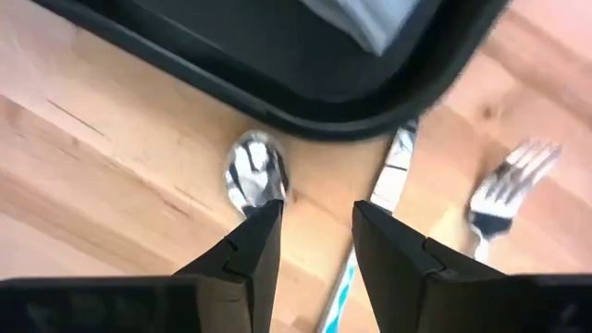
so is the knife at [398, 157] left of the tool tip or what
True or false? False.
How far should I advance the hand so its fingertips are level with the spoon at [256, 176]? About 5.5 centimeters.
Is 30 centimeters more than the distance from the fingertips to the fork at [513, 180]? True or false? True.
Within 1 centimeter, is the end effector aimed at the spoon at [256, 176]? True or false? False.
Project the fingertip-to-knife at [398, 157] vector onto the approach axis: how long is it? About 7.0 centimeters.
